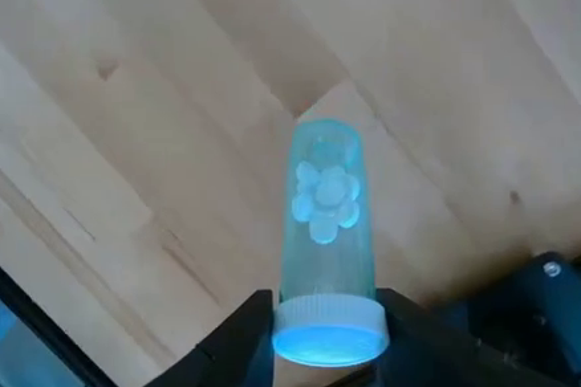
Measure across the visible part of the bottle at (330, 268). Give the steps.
True size ~ 6.3 cm
Edge pixels: (330, 119), (330, 366)
Size in pixels = 366 - 119 = 247 px
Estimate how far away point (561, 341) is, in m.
0.261
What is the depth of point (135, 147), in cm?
33.4
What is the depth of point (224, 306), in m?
0.367
